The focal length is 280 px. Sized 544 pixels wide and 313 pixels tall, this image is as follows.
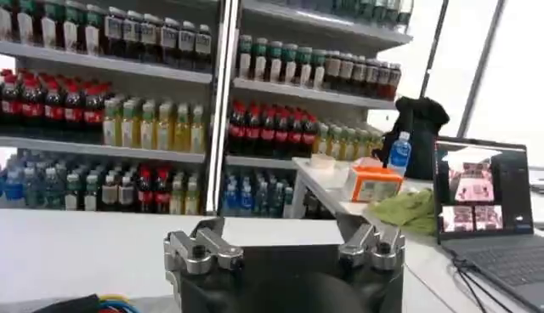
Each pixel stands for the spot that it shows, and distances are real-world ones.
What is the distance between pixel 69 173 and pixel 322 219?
1.241m

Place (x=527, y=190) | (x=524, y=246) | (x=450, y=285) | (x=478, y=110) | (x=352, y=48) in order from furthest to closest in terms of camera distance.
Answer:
(x=478, y=110) → (x=352, y=48) → (x=527, y=190) → (x=524, y=246) → (x=450, y=285)

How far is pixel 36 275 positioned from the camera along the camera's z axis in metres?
0.367

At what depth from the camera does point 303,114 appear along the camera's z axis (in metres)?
1.508

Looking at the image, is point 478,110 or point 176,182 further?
point 478,110

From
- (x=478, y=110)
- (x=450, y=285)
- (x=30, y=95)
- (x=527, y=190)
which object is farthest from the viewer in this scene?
(x=478, y=110)

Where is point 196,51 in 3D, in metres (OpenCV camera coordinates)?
(-0.349, -0.487, 1.243)

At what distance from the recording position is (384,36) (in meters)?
1.420

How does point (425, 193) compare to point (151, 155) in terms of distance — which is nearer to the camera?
point (425, 193)

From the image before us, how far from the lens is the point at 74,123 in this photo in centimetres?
117.0

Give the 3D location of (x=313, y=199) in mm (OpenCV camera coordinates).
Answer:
(200, 201, 1496)

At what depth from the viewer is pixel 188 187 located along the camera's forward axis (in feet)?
4.389

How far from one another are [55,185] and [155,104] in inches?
21.63

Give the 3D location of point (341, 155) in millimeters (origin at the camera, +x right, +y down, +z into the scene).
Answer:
(346, -33, 1480)

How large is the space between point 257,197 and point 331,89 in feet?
2.197

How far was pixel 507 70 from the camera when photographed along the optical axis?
90.93 inches

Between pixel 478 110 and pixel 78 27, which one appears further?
pixel 478 110

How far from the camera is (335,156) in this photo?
1470mm

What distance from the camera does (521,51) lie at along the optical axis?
228.3 centimetres

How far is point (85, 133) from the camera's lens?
121.5 centimetres

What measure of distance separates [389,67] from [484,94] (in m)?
1.439

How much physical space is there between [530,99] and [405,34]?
1818mm

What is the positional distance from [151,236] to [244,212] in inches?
36.51
